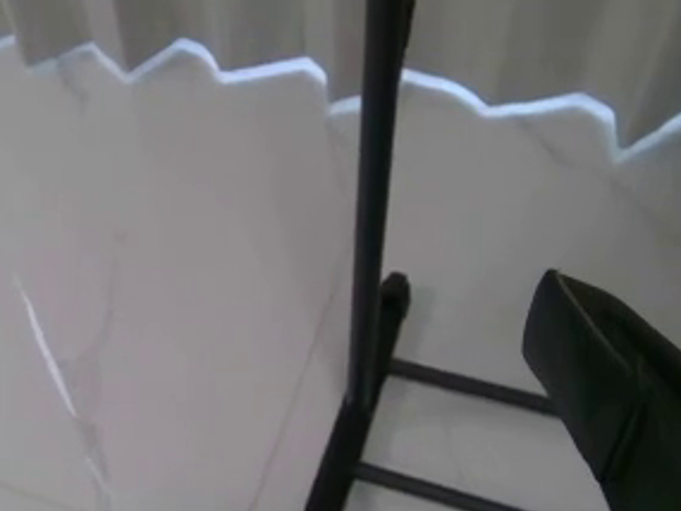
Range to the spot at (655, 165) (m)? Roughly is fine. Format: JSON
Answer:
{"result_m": 1.16}
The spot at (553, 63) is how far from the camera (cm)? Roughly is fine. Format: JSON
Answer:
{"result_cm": 120}
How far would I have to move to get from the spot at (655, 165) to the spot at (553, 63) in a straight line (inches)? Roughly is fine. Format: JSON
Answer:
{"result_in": 8}
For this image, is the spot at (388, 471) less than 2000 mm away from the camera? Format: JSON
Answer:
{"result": true}
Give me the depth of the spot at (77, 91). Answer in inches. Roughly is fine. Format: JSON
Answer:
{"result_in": 50}
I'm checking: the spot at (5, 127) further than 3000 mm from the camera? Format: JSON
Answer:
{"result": false}
